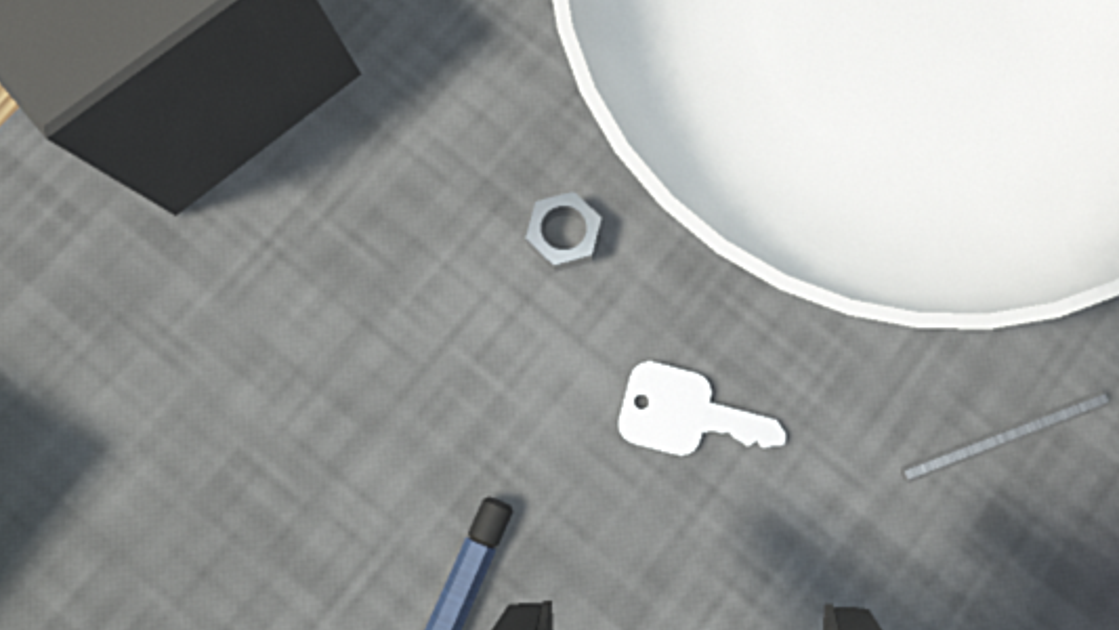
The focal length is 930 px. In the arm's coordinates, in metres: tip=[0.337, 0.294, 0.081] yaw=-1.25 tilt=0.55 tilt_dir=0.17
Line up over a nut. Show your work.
Nut: pixel (563, 208)
Where the gripper would land: (658, 571)
Gap right in the image ≈ -0.025 m
Gap up in the image ≈ 0.084 m
Image right, in the arm's axes = (cos(yaw), sin(yaw)) = (cos(-1.25), sin(-1.25)) = (0.315, -0.949)
Image up, in the arm's axes = (-sin(yaw), cos(yaw)) = (0.949, 0.315)
Move = gap right · image right + gap up · image up = -0.025 · (0.315, -0.949) + 0.084 · (0.949, 0.315) = (0.072, 0.050) m
Target = tip + move = (0.337, 0.294) + (0.072, 0.050) = (0.409, 0.344) m
Length of the move = √(0.072² + 0.050²) = 0.088 m
Lined up before the move (within 0.02 m)? 0.088 ≥ 0.02, so no
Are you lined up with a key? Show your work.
Key: pixel (685, 412)
Where the gripper would land: (658, 571)
Gap right in the image ≈ 0.006 m
Gap up in the image ≈ 0.036 m
Image right, in the arm's axes = (cos(yaw), sin(yaw)) = (cos(-1.25), sin(-1.25)) = (0.315, -0.949)
Image up, in the arm's axes = (-sin(yaw), cos(yaw)) = (0.949, 0.315)
Move = gap right · image right + gap up · image up = 0.006 · (0.315, -0.949) + 0.036 · (0.949, 0.315) = (0.036, 0.006) m
Target = tip + move = (0.337, 0.294) + (0.036, 0.006) = (0.373, 0.300) m
Length of the move = √(0.036² + 0.006²) = 0.036 m
Lined up (within 0.02 m)? 0.036 ≥ 0.02, so no
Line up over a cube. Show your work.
Cube: pixel (145, 3)
Where the gripper would land: (658, 571)
Gap right in the image ≈ -0.101 m
Gap up in the image ≈ 0.108 m
Image right, in the arm's axes = (cos(yaw), sin(yaw)) = (cos(-1.25), sin(-1.25)) = (0.315, -0.949)
Image up, in the arm's axes = (-sin(yaw), cos(yaw)) = (0.949, 0.315)
Move = gap right · image right + gap up · image up = -0.101 · (0.315, -0.949) + 0.108 · (0.949, 0.315) = (0.071, 0.130) m
Target = tip + move = (0.337, 0.294) + (0.071, 0.130) = (0.408, 0.424) m
Length of the move = √(0.071² + 0.130²) = 0.148 m
Lined up before the move (within 0.02 m)? 0.148 ≥ 0.02, so no
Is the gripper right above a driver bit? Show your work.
Driver bit: pixel (1004, 435)
Where the gripper would land: (658, 571)
Gap right in the image ≈ 0.082 m
Gap up in the image ≈ 0.032 m
Image right, in the arm's axes = (cos(yaw), sin(yaw)) = (cos(-1.25), sin(-1.25)) = (0.315, -0.949)
Image up, in the arm's axes = (-sin(yaw), cos(yaw)) = (0.949, 0.315)
Move = gap right · image right + gap up · image up = 0.082 · (0.315, -0.949) + 0.032 · (0.949, 0.315) = (0.056, -0.068) m
Target = tip + move = (0.337, 0.294) + (0.056, -0.068) = (0.393, 0.226) m
Length of the move = √(0.056² + (-0.068)²) = 0.088 m
Lined up (within 0.02 m)? 0.088 ≥ 0.02, so no
